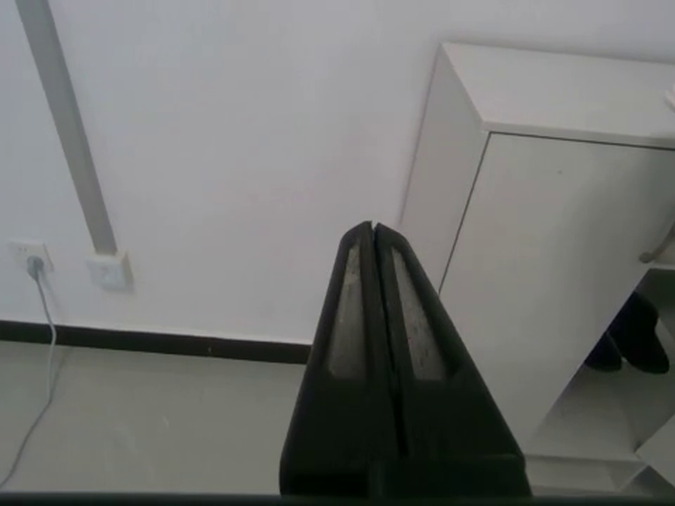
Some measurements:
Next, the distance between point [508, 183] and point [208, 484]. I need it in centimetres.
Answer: 49.7 cm.
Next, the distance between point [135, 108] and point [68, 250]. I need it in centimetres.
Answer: 22.3 cm.
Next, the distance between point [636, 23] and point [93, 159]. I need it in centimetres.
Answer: 52.2 cm.
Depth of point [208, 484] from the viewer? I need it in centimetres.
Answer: 55.4 cm.
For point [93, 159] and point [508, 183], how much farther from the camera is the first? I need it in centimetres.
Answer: 19.6 cm.
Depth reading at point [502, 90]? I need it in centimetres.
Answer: 29.7 cm.
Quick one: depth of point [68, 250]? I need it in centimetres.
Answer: 55.7 cm.
